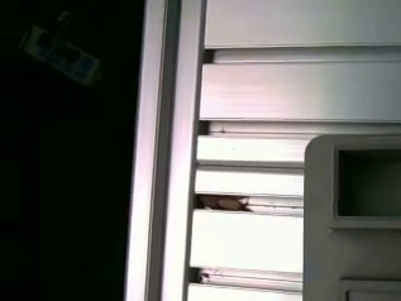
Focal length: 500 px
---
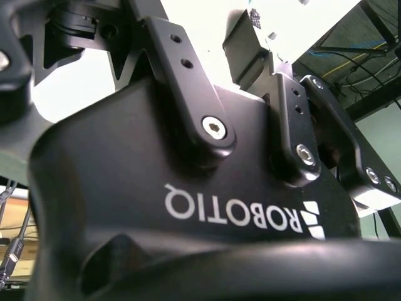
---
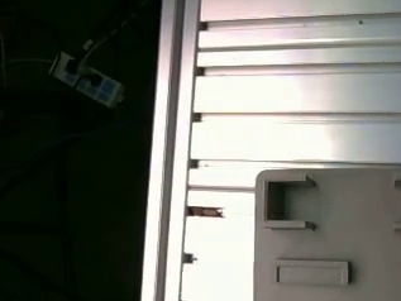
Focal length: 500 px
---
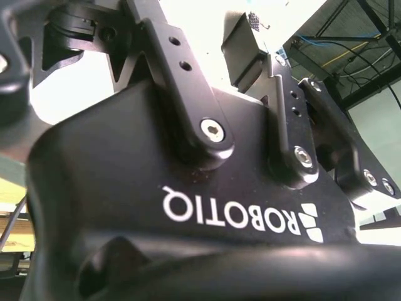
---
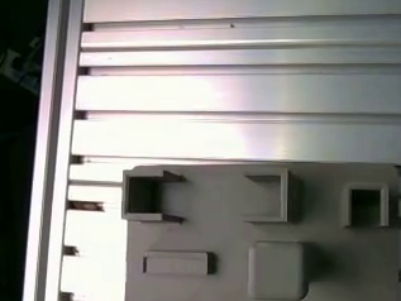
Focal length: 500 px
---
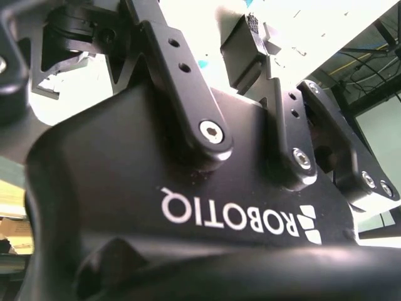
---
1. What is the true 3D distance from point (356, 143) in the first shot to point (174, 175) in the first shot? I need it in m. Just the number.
0.103
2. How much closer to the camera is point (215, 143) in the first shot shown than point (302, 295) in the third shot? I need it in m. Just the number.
0.087
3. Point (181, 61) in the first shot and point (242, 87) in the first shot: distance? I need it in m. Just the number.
0.037
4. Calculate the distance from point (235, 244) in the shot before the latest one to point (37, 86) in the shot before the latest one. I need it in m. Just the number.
0.915
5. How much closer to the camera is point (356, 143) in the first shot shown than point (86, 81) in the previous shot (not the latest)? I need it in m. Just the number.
0.247
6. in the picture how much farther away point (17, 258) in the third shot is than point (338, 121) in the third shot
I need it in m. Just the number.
0.987
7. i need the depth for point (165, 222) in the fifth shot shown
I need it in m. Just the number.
0.399
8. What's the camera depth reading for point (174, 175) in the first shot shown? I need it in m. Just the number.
0.270
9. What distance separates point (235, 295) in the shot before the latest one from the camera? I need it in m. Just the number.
0.372
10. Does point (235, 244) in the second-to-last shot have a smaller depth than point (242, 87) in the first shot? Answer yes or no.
no
